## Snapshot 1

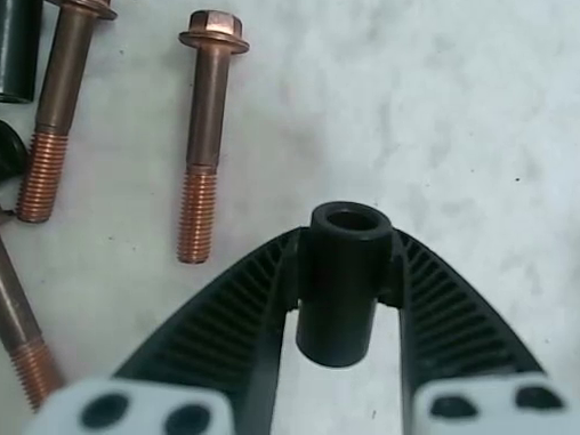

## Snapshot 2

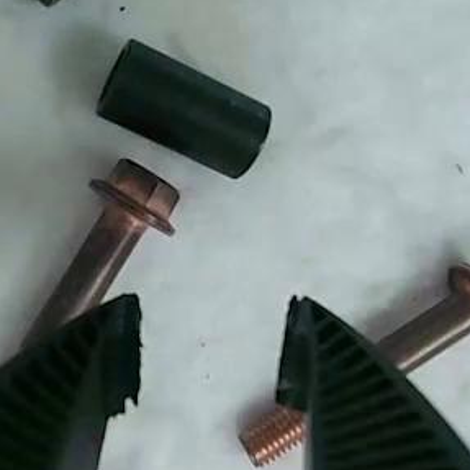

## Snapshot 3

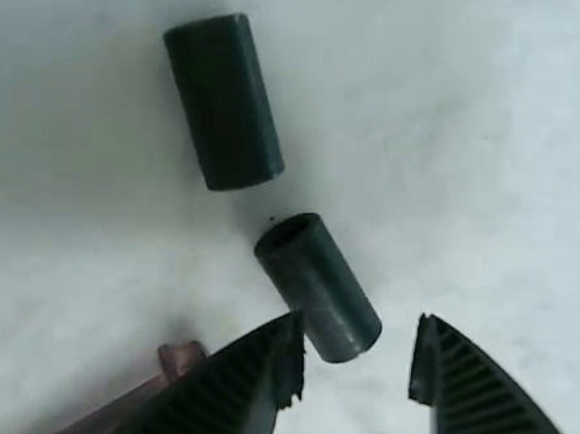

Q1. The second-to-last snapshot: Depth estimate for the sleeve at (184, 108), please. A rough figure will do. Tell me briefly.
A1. Somewhere near 151 mm.

